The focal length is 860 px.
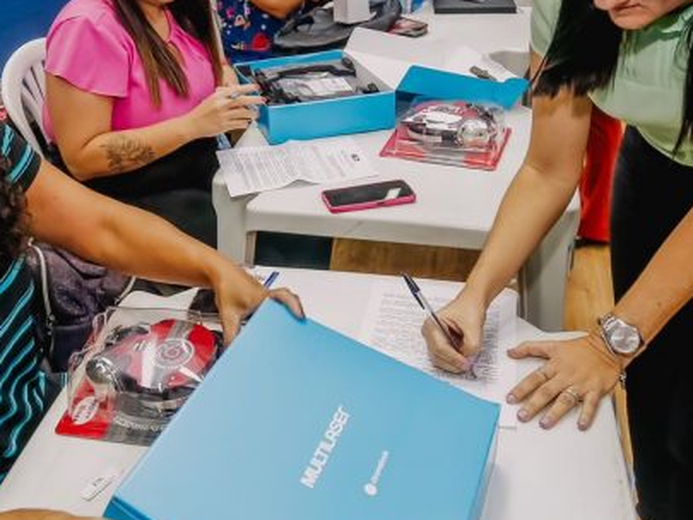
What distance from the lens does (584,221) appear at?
2910mm

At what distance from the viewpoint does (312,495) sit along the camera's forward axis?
31.4 inches

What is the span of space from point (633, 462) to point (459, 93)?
81cm

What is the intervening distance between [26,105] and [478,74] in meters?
1.06

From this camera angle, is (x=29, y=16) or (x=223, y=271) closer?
(x=223, y=271)

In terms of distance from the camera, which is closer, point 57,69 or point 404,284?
point 404,284

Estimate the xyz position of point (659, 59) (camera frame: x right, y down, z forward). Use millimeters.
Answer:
(383, -252, 1095)

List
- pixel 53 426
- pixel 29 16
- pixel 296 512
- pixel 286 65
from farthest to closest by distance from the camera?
pixel 29 16
pixel 286 65
pixel 53 426
pixel 296 512

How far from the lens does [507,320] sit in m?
1.25

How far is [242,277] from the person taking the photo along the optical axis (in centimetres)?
119

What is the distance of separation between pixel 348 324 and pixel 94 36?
34.9 inches

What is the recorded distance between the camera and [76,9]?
5.64ft

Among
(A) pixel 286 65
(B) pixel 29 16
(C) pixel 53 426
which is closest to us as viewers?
(C) pixel 53 426

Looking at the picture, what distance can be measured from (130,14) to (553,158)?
0.98 metres

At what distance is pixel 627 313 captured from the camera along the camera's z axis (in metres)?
1.15

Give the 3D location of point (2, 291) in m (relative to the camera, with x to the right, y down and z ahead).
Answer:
(-0.47, 0.04, 1.14)

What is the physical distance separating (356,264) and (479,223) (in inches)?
55.1

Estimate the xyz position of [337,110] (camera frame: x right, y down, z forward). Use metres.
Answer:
(-0.02, -0.31, 1.78)

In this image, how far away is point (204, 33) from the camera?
1993 millimetres

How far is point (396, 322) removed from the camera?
1245 millimetres

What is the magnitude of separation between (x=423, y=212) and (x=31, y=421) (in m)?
0.74

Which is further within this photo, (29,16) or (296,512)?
(29,16)

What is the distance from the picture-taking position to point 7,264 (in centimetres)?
115
